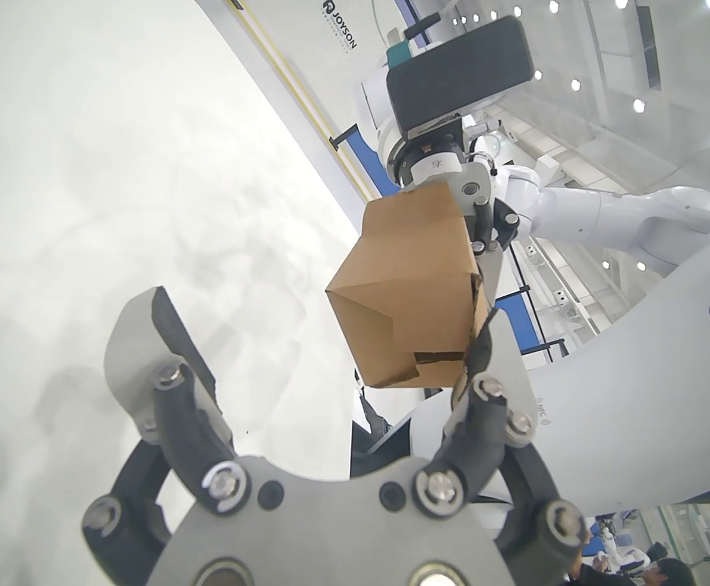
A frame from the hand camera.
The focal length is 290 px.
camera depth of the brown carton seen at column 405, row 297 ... 0.15 meters
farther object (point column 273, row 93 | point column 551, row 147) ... point column 551, row 147
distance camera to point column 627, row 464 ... 0.33 meters
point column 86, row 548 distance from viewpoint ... 0.13 meters
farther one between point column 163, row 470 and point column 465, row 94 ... point column 465, row 94
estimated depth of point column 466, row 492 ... 0.06 meters
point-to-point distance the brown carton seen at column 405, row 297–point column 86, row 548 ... 0.22 meters
